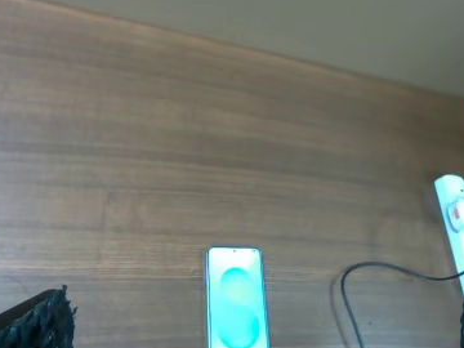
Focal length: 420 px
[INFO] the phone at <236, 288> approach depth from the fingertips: 31.4 centimetres.
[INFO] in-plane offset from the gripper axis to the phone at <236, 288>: Left 4.7 centimetres; down 27.9 centimetres.
